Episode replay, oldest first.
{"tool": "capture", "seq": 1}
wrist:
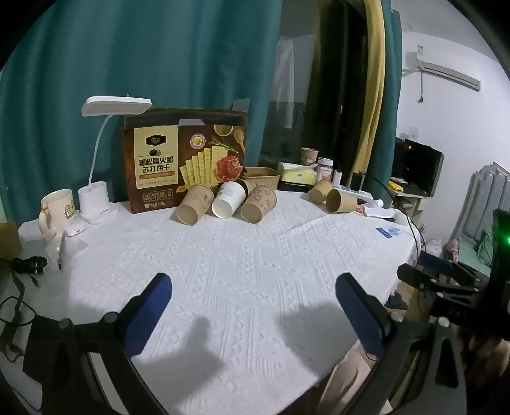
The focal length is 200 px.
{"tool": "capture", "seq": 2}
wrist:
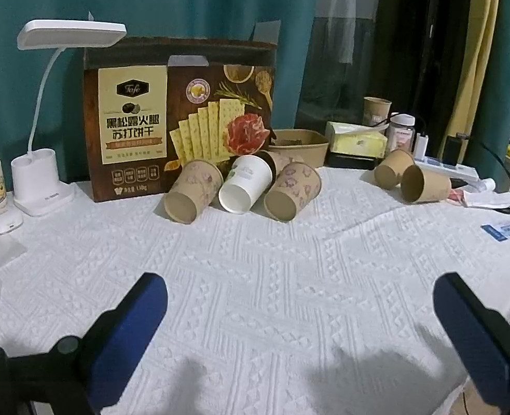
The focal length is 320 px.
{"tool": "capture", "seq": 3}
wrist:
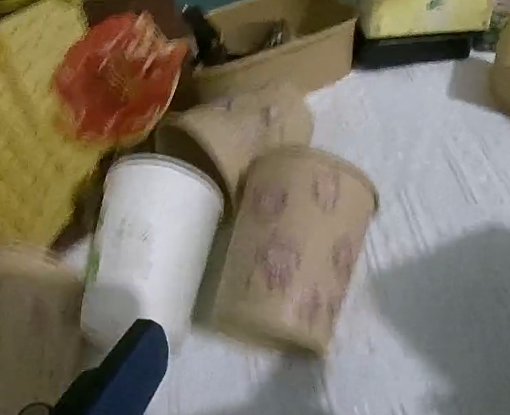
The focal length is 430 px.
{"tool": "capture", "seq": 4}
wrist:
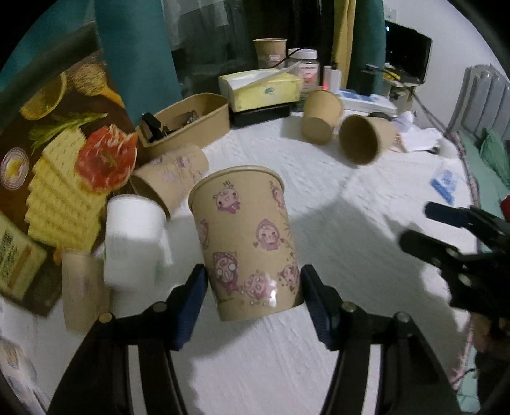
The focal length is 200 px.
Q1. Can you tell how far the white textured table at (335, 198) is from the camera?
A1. Roughly 22.3 cm

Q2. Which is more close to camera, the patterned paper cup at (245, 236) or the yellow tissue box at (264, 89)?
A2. The patterned paper cup

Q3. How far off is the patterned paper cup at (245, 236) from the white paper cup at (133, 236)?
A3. Roughly 12.1 cm

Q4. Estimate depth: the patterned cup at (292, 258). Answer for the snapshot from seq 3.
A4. Roughly 17.5 cm

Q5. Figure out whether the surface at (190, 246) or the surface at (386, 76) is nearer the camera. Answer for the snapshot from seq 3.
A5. The surface at (190, 246)

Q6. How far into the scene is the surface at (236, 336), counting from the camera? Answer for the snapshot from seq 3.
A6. Roughly 21.6 cm

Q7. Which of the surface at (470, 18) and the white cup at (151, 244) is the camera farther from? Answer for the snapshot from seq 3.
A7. The surface at (470, 18)

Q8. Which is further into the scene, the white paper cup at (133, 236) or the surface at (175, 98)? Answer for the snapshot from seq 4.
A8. The surface at (175, 98)

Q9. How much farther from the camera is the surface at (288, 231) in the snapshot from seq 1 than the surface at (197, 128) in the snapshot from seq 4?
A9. 18.4 cm

